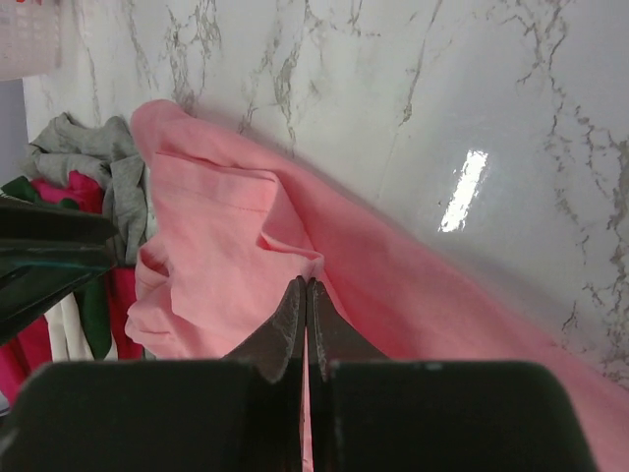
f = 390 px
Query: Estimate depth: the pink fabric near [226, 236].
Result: approximately 21.9cm
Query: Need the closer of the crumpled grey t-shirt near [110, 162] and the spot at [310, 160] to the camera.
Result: the spot at [310, 160]
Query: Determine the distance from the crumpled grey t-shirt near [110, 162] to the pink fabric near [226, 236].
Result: approximately 18.4cm
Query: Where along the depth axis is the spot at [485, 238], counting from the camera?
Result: approximately 14.1cm
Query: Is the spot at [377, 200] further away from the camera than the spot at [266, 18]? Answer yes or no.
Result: no
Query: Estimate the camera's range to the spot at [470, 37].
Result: approximately 13.3cm
